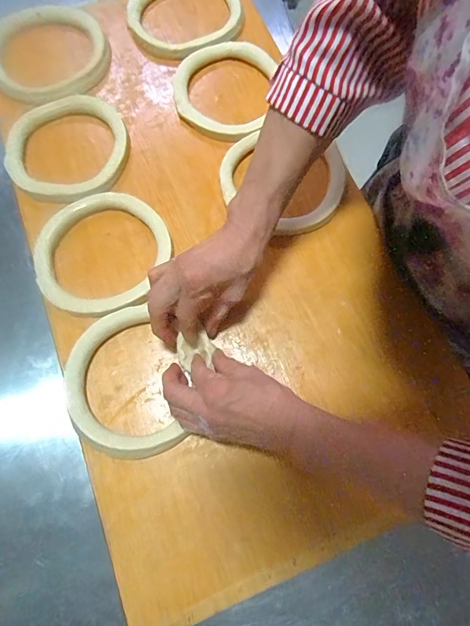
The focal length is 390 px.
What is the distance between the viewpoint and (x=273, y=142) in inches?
13.61

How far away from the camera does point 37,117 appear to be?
0.516m

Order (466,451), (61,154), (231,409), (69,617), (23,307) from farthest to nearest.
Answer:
(61,154), (23,307), (69,617), (231,409), (466,451)

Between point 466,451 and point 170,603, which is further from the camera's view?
point 170,603

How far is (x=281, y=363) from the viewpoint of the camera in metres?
0.416

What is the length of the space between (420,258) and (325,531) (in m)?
0.280

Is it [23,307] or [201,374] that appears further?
[23,307]

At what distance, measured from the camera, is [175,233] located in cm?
46.7

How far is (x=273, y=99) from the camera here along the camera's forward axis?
33.6 centimetres

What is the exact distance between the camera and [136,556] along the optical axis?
36.7cm

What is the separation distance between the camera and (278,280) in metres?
0.452

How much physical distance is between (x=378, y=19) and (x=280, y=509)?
1.394 ft

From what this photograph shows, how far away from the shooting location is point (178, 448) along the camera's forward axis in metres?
0.400

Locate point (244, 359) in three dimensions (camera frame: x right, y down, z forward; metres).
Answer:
(0.010, 0.051, 0.417)

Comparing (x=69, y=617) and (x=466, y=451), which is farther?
(x=69, y=617)

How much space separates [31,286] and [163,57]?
37.4 centimetres

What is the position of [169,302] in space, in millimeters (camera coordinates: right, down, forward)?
(-62, -10, 368)

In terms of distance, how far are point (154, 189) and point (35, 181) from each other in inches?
5.71

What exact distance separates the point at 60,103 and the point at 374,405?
0.548 m

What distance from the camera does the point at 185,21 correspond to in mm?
600

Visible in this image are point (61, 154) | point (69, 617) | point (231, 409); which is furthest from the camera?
point (61, 154)

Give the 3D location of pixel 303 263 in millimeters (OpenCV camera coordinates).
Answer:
(81, -58, 459)

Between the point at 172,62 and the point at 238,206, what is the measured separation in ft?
1.076
